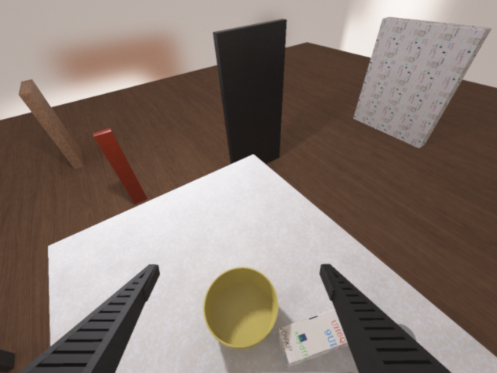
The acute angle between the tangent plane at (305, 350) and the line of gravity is 90°.
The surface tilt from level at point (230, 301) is 0°.
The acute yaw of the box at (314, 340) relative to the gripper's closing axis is 15°.
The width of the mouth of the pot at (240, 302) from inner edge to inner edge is 5.1 inches.
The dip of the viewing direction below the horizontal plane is 44°.
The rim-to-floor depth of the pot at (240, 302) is 1.9 inches.
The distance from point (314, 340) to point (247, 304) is 5.3 inches.
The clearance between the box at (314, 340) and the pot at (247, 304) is 0.3 inches.
